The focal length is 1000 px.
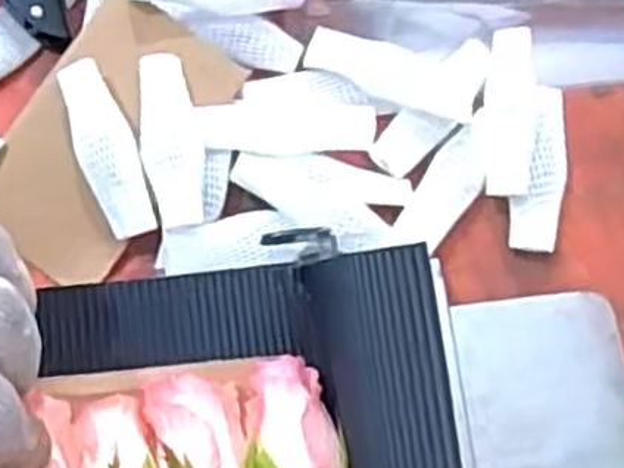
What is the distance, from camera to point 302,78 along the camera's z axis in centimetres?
50.2

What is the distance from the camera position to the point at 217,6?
0.492 metres

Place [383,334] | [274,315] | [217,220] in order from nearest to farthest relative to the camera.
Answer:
[383,334] < [274,315] < [217,220]

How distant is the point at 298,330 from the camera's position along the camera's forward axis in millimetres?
370

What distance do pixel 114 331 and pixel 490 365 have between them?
0.210m

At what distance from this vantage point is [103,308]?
35.7 cm

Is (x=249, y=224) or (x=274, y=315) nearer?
(x=274, y=315)

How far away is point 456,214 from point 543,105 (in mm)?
73

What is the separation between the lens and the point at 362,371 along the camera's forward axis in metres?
0.327

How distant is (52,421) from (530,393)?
259 millimetres

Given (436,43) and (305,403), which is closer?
(305,403)

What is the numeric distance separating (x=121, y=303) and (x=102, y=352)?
1.8 cm

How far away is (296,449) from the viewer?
1.092 ft

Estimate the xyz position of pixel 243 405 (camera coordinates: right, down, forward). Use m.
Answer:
(-0.024, 0.059, 0.355)

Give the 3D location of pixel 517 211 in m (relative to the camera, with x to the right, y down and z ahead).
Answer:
(0.100, -0.012, 0.516)

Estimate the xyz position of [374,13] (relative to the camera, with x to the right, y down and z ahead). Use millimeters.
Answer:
(32, -113, 514)

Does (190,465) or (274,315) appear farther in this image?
(274,315)

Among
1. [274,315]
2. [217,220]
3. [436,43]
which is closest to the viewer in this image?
[274,315]

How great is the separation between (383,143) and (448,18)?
0.081 meters

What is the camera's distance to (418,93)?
1.681ft

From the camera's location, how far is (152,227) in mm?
469

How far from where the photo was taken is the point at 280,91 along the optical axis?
0.498m

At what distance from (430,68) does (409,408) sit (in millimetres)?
248
